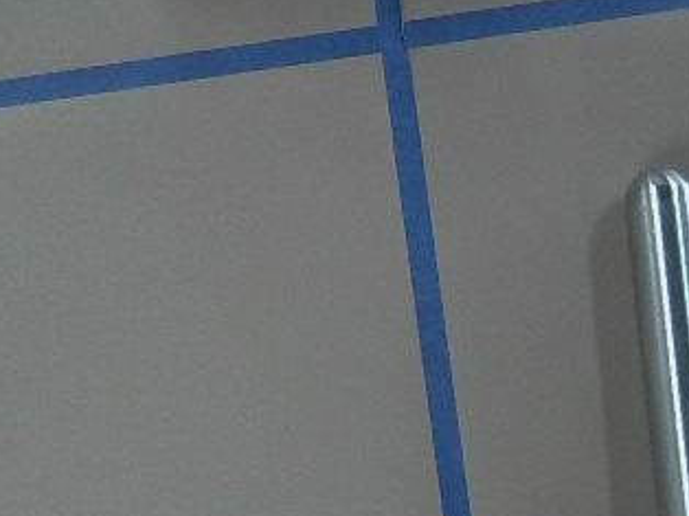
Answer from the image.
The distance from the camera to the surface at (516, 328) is 359 mm.
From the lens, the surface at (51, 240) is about 374 mm away.
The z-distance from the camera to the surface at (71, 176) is 375 mm.
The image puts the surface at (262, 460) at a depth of 363 mm.
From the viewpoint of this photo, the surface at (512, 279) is 361 mm away.
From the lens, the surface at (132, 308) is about 370 mm away.
